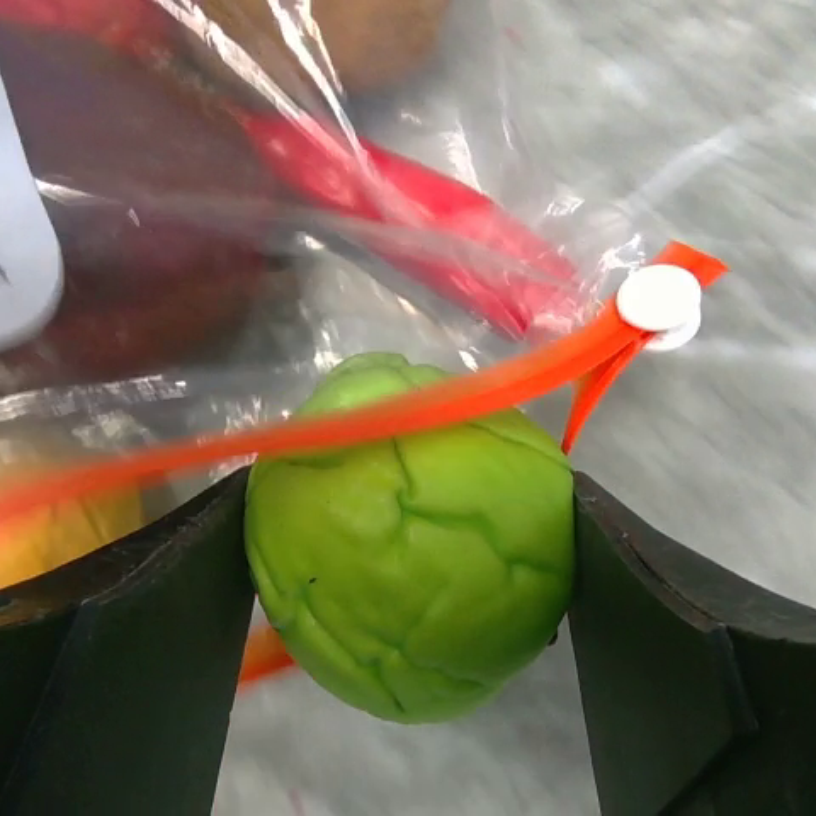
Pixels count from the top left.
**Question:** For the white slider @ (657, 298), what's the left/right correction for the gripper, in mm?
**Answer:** Right by 53 mm

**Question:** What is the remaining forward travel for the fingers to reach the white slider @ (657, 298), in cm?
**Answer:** 2.8 cm

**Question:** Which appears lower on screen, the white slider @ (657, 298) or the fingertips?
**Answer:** The fingertips

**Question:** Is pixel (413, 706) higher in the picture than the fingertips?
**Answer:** No

